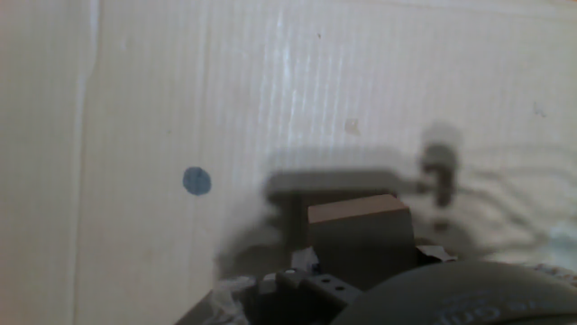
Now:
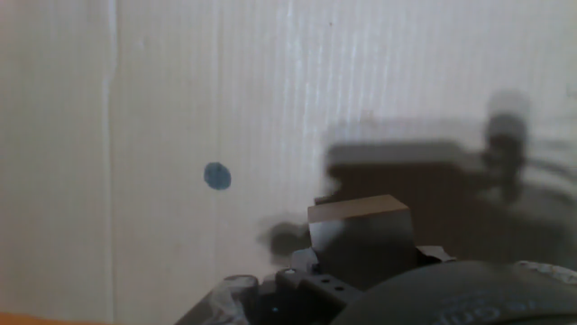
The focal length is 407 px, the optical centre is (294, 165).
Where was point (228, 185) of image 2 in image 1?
[208, 190]
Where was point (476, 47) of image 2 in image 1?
[453, 66]
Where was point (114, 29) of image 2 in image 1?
[97, 24]
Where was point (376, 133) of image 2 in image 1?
[359, 143]
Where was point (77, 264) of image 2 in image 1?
[35, 273]
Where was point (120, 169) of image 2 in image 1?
[91, 170]
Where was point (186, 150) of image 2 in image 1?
[165, 152]
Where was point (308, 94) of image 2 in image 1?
[294, 101]
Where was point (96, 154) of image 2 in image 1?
[65, 153]
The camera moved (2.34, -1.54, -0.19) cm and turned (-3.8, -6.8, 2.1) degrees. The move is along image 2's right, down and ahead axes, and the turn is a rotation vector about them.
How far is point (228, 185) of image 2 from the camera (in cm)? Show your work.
In image 1: (208, 190)
Lens distortion: small
Without the rotation = (208, 190) rotated by (3.8, 6.8, -2.1) degrees = (258, 165)
Parallax in x = 258 - 228 = 30 px
Pixels from centre = 258 - 294 = -36 px
Depth = (focal length × move right - pixels from centre × move ahead) / parallax = (407 × 2.34 - (-36) × (-0.19)) / 30 = (952.38 - 6.84) / 30 = 945.54 / 30 = 31.5 cm
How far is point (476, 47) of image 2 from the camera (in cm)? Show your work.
In image 1: (453, 66)
Lens distortion: small
Without the rotation = (453, 66) rotated by (3.8, 6.8, -2.1) degrees = (511, 23)
Parallax in x = 511 - 476 = 35 px
Pixels from centre = 511 - 294 = 217 px
Depth = (focal length × move right - pixels from centre × move ahead) / parallax = (407 × 2.34 - 217 × (-0.19)) / 35 = (952.38 - (-41.23)) / 35 = 993.61 / 35 = 28.4 cm
